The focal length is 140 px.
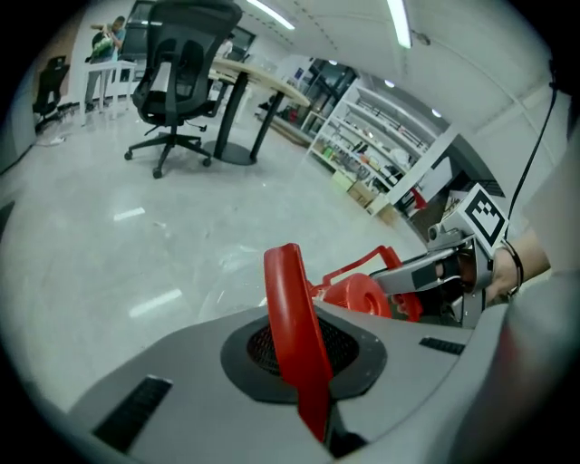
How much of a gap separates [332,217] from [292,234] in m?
0.63

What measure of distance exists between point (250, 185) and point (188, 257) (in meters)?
0.74

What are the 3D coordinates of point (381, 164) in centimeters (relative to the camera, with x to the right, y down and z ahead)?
(162.8, -126.5, 214.9)

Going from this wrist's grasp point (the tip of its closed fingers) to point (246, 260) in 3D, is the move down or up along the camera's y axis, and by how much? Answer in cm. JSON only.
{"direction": "down", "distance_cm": 8.2}

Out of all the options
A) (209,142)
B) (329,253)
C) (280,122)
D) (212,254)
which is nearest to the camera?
(212,254)

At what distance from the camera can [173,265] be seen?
439 millimetres

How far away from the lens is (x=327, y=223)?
4.078 feet

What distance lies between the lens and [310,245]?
92.9 cm

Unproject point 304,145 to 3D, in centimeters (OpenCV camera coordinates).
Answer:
(25.2, -227.8, 323.5)

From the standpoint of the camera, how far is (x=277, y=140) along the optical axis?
254.6cm

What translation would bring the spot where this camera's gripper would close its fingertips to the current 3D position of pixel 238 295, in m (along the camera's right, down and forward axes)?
(-0.235, 0.206, 0.398)

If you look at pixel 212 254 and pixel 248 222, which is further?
pixel 248 222

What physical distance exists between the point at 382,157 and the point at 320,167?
126.2cm

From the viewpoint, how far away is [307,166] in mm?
2215

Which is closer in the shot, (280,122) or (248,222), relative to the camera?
(248,222)

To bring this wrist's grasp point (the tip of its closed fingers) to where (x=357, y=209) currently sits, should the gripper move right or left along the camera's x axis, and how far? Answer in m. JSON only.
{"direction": "right", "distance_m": 0.976}

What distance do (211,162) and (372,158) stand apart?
8.566 ft

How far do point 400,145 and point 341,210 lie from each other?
2181mm

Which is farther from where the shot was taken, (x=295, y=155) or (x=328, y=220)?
(x=295, y=155)

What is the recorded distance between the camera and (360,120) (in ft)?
7.83

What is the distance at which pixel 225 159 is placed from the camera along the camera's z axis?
1.09m

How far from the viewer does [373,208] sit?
2.20m

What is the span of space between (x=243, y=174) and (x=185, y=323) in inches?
43.63

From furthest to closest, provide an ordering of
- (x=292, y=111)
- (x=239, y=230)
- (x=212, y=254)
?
(x=292, y=111) > (x=239, y=230) > (x=212, y=254)

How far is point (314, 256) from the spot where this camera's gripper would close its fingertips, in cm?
78.5

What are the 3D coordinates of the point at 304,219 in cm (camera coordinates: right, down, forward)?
(8.5, -10.1, 109.7)

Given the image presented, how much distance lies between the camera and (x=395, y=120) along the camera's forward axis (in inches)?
79.17
